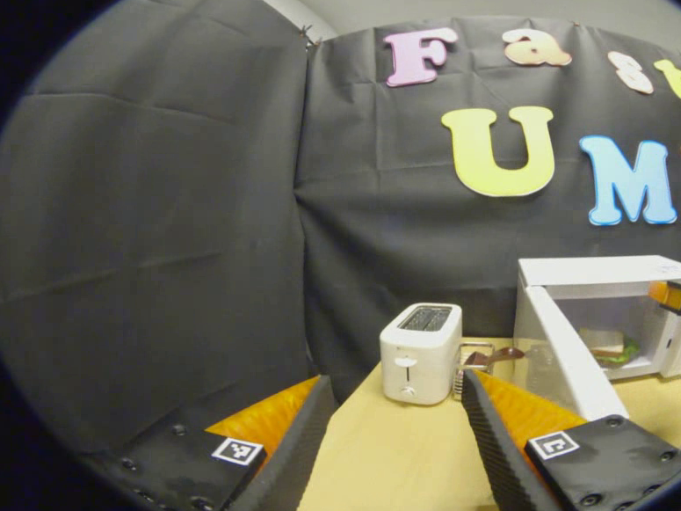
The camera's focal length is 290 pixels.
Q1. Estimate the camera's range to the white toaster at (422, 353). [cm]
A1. 44.5cm

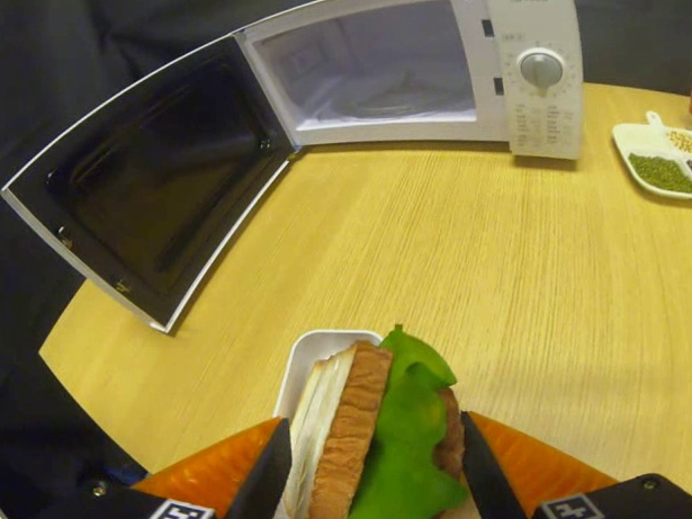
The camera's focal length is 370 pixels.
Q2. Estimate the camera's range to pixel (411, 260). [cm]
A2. 31.3cm

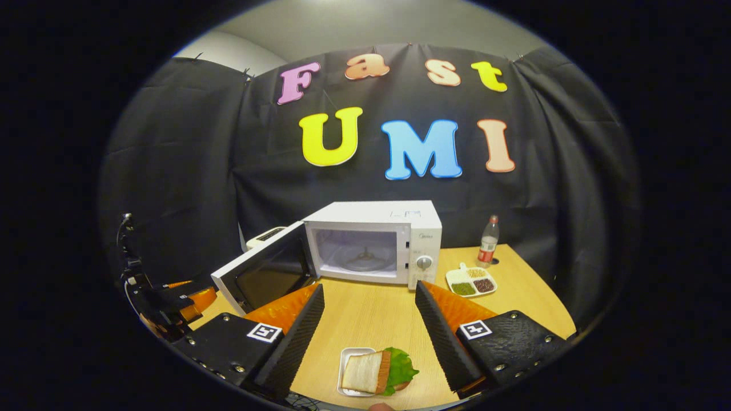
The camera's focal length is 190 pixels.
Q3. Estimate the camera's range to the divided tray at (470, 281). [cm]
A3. 47.5cm

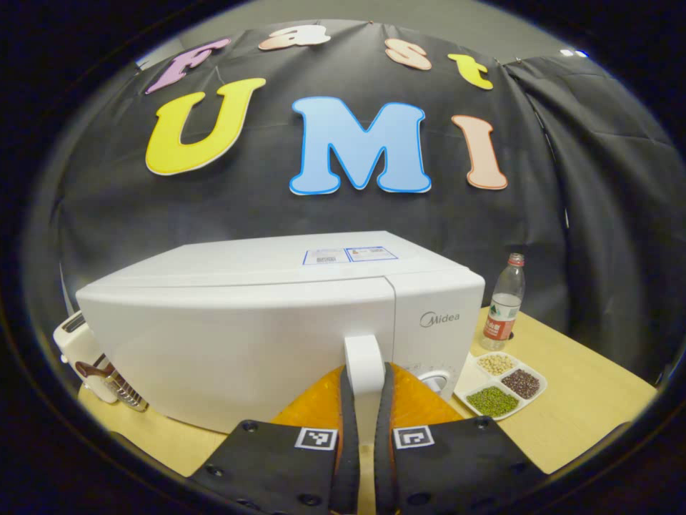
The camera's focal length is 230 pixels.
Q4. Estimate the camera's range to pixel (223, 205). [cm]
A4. 47.2cm

